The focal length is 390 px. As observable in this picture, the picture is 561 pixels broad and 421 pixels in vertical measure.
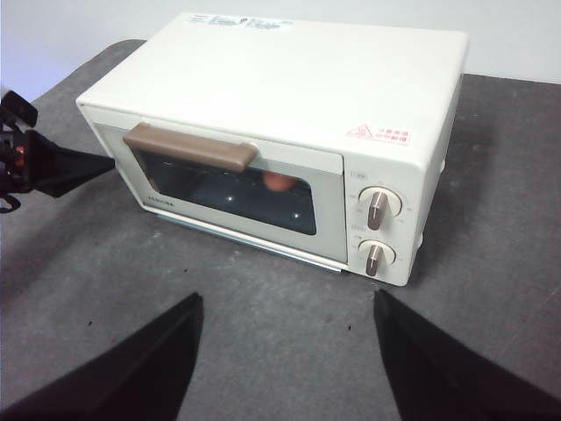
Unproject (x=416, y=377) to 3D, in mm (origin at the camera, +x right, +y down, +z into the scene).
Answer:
(29, 38, 90)

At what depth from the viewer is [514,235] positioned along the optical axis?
474 mm

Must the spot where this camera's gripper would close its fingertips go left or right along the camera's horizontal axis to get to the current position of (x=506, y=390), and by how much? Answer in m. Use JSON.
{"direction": "right", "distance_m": 0.037}

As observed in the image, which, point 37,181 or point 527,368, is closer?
point 527,368

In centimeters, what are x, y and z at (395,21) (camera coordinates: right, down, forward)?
(18.5, -32.1, 67.8)

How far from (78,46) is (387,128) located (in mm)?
930

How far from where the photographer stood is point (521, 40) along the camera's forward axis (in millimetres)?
627

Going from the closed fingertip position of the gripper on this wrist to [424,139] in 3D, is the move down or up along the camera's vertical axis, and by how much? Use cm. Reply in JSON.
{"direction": "up", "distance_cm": 8.3}

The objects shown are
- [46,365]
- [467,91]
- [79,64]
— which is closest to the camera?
[46,365]

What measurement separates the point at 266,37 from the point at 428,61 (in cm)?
17.8

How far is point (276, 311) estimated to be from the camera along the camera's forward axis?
1.461ft

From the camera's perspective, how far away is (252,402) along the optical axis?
386 millimetres

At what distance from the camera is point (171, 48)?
1.484 ft

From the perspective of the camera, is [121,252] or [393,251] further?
[121,252]

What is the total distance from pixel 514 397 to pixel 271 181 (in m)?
0.355

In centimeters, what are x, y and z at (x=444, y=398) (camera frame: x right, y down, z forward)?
(3.1, 3.7, 7.8)

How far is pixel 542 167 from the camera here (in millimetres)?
539

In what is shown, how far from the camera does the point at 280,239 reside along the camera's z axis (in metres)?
0.455

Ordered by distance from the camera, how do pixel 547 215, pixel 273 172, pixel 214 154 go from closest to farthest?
pixel 214 154
pixel 273 172
pixel 547 215

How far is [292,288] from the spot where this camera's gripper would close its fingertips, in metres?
0.345

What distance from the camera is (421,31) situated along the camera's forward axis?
407mm

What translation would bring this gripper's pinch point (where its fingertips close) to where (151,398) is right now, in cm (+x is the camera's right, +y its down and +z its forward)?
(-3.1, 1.2, -3.7)

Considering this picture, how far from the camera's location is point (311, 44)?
418 millimetres

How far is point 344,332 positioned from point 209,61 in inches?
12.67

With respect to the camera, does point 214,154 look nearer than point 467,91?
Yes

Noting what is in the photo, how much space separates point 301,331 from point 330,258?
0.086m

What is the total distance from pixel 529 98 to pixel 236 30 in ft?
1.576
